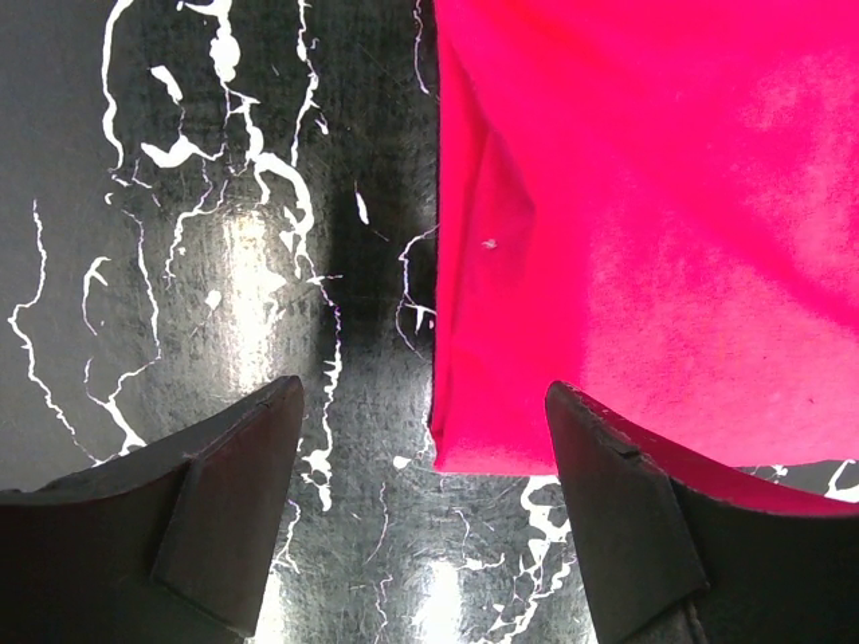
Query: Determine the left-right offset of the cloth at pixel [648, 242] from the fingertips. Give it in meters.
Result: right: 0.072 meters
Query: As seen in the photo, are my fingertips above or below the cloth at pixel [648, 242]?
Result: below
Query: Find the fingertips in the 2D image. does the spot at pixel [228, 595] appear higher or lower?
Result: lower
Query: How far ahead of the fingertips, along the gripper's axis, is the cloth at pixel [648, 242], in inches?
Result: about 1.9 inches
